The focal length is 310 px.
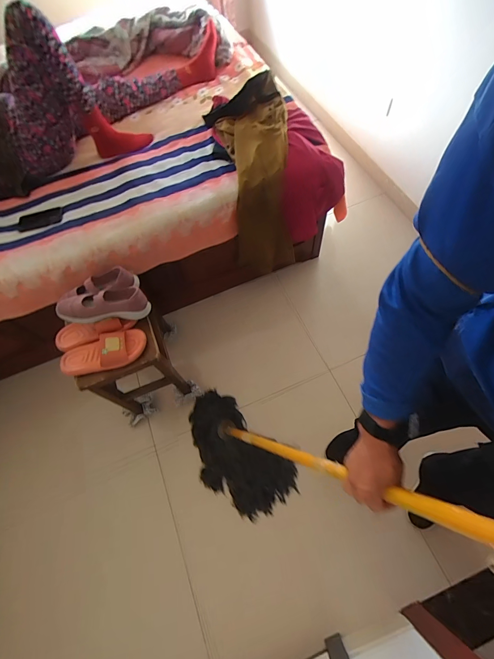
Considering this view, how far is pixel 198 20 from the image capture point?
1297mm

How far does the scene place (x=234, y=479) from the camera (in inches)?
45.62

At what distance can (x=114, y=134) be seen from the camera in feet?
3.983

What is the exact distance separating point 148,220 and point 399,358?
950mm

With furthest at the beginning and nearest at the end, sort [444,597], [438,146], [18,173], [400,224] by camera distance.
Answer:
[400,224] > [438,146] > [18,173] > [444,597]

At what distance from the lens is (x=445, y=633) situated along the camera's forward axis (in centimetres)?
83.0

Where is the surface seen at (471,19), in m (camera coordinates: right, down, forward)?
(0.872, -1.202, 1.189)

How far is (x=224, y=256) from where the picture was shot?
1.300 metres

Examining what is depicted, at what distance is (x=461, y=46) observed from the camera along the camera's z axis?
125.7 centimetres

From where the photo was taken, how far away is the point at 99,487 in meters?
1.218

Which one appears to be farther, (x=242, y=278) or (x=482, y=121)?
(x=242, y=278)

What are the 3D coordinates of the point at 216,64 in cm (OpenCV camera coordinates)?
(-13.2, -114.2, 132.0)

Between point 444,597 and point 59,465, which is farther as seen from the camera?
point 59,465

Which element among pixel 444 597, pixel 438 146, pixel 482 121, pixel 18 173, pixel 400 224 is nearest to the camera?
pixel 482 121

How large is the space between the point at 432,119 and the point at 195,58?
1138mm

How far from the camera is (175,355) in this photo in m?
1.664

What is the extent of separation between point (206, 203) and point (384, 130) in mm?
1101

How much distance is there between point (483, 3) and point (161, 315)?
1.770 m

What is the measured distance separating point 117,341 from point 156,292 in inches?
18.90

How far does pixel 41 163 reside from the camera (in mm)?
1170

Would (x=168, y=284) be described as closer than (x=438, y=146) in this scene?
Yes

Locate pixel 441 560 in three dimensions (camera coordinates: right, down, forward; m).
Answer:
(0.638, 0.757, 1.004)

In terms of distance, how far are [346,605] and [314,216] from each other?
4.485 ft
